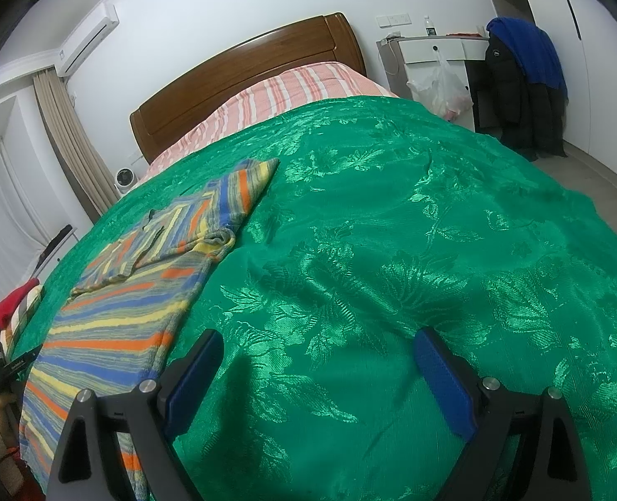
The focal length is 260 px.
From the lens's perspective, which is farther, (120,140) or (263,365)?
(120,140)

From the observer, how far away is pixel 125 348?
0.143 meters

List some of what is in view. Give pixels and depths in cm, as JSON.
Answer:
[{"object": "green bedspread", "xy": [396, 225], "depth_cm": 14.9}]

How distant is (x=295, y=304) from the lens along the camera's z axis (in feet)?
0.450

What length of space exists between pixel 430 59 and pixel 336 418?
157.7cm

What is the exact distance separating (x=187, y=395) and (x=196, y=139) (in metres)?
1.681

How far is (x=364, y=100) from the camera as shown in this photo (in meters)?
0.619

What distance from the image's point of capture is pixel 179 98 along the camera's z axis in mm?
1444

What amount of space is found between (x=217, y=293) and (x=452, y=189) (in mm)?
179

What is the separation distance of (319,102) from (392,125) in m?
0.593

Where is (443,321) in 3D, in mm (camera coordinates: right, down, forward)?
(60, 31, 100)

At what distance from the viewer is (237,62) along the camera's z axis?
1324 millimetres

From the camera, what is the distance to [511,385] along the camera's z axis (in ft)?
0.215

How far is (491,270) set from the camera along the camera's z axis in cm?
10.1

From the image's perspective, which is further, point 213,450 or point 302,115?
point 302,115

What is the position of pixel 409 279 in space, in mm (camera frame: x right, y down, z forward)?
(49, 14, 116)

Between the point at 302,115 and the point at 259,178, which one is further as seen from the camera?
the point at 302,115

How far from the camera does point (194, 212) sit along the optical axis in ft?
1.001
